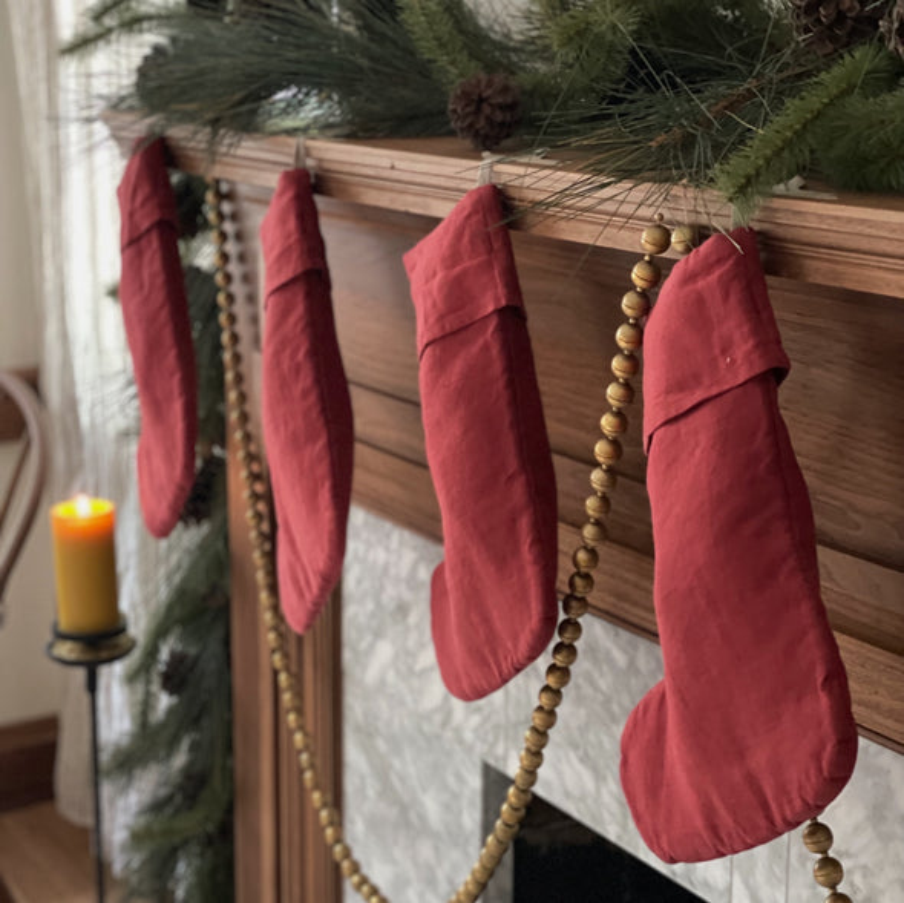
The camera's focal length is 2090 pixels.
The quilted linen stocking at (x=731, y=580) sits 1.47 m from the camera.
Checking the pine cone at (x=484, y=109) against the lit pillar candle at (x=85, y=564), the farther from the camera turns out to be the lit pillar candle.
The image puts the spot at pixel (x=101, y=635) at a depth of 2.63 m.
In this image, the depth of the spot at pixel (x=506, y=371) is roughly 1.70 m.
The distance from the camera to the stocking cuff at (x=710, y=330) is 1.51 m.
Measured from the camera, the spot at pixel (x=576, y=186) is 1.62 m away.
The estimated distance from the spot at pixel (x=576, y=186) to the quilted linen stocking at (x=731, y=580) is 0.35 m.
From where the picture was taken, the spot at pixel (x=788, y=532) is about 1.46 m away.
